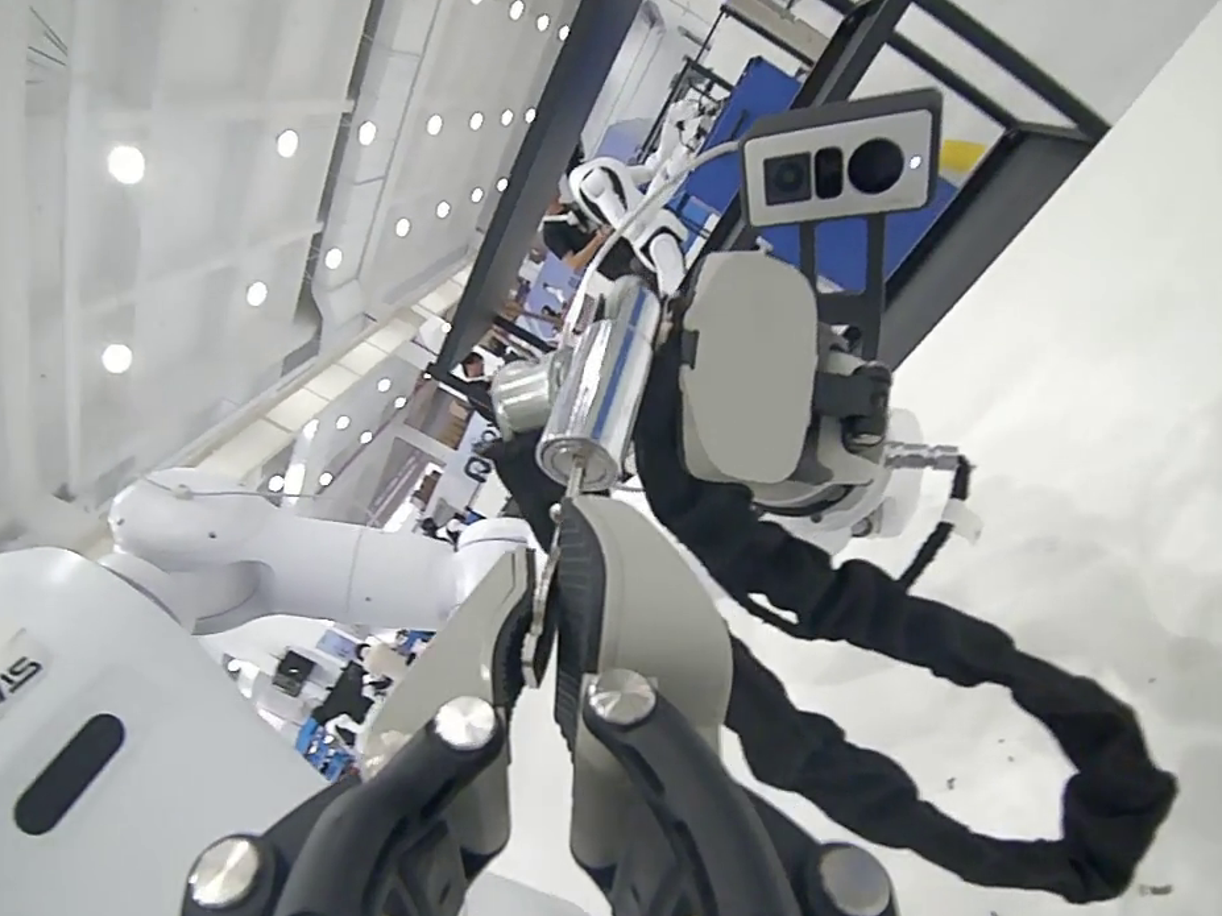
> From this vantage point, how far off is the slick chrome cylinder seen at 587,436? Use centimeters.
Somewhere near 12.3 cm.
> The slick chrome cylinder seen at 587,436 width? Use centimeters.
That'd be about 1.6 cm.
